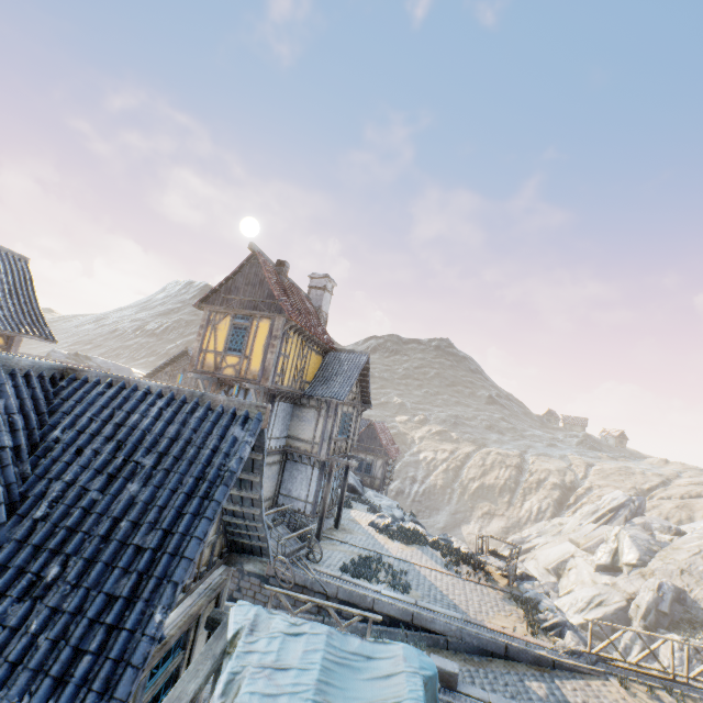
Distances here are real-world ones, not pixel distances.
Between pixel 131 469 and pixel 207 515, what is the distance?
3.70ft

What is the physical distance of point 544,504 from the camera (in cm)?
5181

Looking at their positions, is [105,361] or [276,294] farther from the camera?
[105,361]

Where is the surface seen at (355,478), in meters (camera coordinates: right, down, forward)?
(0.33, 10.79, 29.89)

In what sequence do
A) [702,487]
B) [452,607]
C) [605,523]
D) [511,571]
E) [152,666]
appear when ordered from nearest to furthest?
[152,666] → [452,607] → [511,571] → [605,523] → [702,487]

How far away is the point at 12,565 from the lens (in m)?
3.31

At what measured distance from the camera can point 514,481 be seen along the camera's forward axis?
58688mm

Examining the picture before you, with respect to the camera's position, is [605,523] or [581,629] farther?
[605,523]

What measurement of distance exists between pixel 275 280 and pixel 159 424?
12410 millimetres

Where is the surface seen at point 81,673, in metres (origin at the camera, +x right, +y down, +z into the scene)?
(-2.11, 2.53, 2.76)

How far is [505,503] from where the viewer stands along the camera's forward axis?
5381 cm

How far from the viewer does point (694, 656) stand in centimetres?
2286

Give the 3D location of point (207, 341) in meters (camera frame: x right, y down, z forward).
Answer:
(-6.49, -0.47, 15.80)

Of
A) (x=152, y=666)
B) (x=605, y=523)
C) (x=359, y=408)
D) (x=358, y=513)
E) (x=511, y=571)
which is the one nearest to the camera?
(x=152, y=666)

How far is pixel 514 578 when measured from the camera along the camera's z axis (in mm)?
16859

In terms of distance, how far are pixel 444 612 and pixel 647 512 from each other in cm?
4990

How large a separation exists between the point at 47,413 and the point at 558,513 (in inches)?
2425

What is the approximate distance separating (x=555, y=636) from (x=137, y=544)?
52.3ft

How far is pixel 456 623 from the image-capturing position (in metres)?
12.5

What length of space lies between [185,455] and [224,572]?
3304mm

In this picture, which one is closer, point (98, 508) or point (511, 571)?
point (98, 508)

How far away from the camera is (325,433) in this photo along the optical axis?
58.7 ft

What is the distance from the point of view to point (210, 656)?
4688mm
